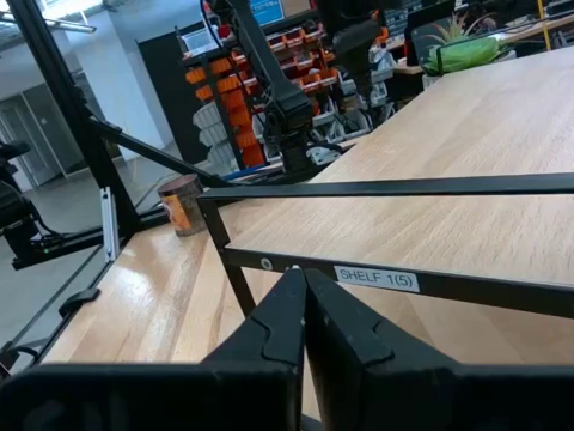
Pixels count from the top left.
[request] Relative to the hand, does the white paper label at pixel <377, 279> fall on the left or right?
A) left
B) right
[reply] B
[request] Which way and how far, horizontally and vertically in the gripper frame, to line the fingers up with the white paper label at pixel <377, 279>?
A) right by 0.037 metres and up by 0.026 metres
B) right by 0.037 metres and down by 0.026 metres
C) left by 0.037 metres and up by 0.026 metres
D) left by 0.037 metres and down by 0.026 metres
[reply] B
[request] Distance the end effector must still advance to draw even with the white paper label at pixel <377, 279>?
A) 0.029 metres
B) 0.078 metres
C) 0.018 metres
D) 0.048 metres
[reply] D
